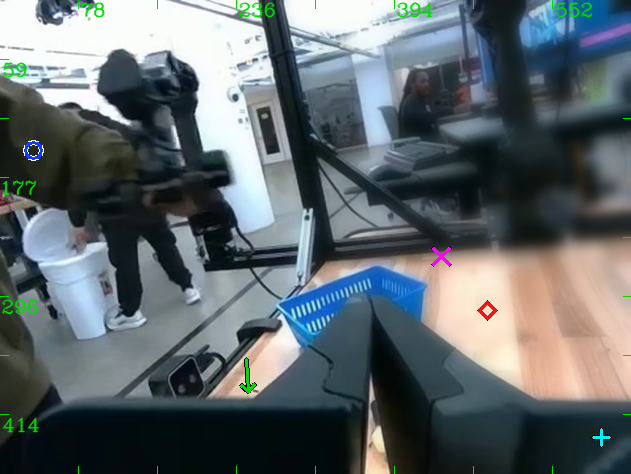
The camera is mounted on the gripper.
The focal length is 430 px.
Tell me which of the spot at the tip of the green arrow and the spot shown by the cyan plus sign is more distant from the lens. I think the spot at the tip of the green arrow.
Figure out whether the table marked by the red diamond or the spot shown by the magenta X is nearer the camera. The table marked by the red diamond, by the look of it.
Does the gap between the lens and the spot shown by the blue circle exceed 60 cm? no
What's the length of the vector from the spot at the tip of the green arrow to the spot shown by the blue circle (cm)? ~34.9 cm
